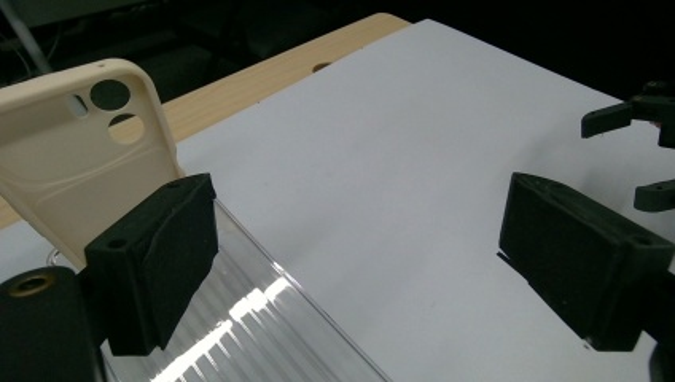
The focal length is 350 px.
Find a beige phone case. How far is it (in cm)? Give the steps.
Location: (85, 163)
Endpoints: (12, 206), (149, 78)
Apparent span = sqrt((149 - 12)^2 + (206 - 78)^2) = 187 px
Actual span ≈ 9.0 cm
Depth = focal length * actual span / apparent span = 350 * 9.0 / 187 = 16.8 cm
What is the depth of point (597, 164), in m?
0.412
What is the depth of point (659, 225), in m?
0.357
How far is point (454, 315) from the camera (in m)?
0.276
